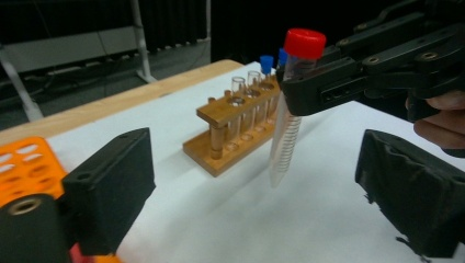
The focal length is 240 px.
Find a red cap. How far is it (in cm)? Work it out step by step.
Pixel: (305, 41)
Opposite edges: (285, 38), (322, 48)
Apparent size = sqrt((322 - 285)**2 + (48 - 38)**2) = 38 px
Physical size ~ 2.0 cm
Distance from the camera = focal length * physical size / apparent size = 240 * 2.0 / 38 = 12.6 cm
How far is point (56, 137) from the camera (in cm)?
33.9
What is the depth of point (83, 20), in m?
1.621
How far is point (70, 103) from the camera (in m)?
1.529
